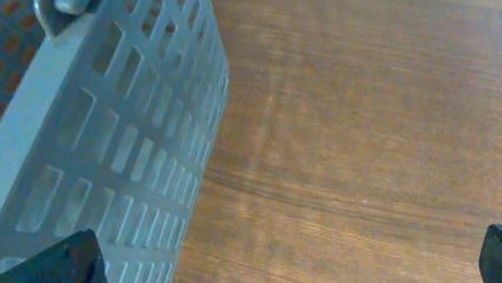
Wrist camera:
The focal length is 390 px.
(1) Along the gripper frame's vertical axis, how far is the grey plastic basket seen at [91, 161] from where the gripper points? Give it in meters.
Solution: Move the gripper 0.032 meters down.
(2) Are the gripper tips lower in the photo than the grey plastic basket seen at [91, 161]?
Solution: Yes.
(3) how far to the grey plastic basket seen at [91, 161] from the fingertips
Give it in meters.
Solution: Looks like 0.135 meters.
